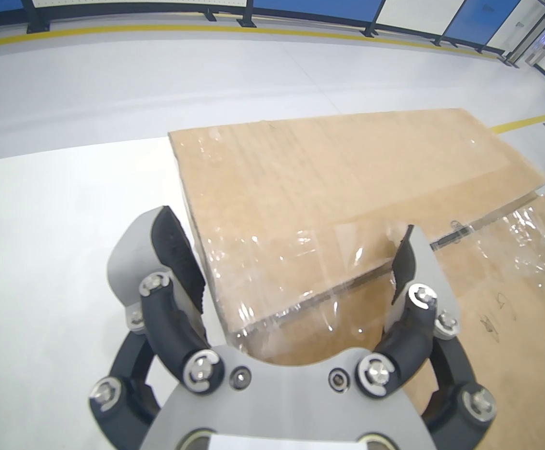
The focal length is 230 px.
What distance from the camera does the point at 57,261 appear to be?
0.24m

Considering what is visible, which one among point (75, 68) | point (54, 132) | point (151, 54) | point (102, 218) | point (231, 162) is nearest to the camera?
point (231, 162)

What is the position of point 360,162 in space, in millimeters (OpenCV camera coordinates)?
(55, -39, 138)

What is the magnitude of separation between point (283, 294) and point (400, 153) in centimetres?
12.8

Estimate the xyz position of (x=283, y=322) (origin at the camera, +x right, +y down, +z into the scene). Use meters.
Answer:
(0.004, 0.038, 0.091)

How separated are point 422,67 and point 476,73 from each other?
46.15 inches

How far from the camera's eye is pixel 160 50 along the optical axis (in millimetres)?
1477

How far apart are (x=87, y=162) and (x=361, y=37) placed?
303.4 cm

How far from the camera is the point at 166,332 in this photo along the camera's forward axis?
6.8cm

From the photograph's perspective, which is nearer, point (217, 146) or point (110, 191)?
point (217, 146)

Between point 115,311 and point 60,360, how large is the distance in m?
0.06

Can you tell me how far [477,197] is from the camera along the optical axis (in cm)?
14.4

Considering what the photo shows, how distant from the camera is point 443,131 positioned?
0.580 feet

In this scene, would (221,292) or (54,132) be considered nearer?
(221,292)

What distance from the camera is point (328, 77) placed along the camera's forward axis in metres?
1.72

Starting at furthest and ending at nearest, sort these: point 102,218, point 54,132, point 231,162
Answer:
point 54,132 → point 102,218 → point 231,162

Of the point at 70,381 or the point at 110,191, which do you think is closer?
the point at 70,381

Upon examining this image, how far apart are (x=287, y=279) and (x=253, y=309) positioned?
18 millimetres

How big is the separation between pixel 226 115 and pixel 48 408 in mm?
1364

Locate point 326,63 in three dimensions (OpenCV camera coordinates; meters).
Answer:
(0.446, -1.350, 1.823)

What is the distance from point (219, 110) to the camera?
1308 millimetres

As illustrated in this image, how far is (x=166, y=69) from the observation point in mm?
1392

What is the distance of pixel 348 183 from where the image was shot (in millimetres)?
127
